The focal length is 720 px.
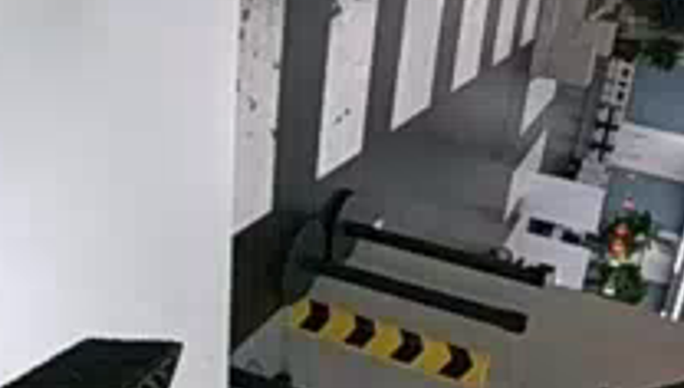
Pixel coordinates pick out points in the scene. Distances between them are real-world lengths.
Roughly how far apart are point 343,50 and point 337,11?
0.604 feet

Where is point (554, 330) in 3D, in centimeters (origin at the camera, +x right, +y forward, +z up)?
(85.7, 282.7, -55.2)

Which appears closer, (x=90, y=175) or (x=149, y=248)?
(x=90, y=175)

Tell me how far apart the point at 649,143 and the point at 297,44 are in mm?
13599

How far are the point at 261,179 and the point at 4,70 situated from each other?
191.1cm

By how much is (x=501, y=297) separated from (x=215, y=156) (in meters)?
2.599

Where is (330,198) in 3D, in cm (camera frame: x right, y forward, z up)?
(-3.8, 292.9, -1.7)

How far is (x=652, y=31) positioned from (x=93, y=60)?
588.06 inches

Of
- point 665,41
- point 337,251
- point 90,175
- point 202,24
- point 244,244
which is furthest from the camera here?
point 665,41

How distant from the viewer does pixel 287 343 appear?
9.486ft

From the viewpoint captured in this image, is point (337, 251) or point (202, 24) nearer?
point (202, 24)

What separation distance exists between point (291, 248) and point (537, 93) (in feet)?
16.976

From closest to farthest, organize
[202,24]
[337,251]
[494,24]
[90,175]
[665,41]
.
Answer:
[90,175] < [202,24] < [337,251] < [494,24] < [665,41]

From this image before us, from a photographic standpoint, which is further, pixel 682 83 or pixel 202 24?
pixel 682 83

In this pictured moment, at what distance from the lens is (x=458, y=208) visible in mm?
5159

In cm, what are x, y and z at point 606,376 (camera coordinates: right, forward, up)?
(98.1, 257.5, -67.9)

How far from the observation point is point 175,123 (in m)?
0.603

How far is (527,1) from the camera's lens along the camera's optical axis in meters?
5.447

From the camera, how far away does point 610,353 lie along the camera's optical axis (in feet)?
8.869

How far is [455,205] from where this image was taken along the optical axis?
16.611ft

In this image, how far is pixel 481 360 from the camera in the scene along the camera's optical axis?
2.549 m

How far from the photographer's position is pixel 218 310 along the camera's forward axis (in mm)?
749

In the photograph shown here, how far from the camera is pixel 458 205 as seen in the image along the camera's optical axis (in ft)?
16.855
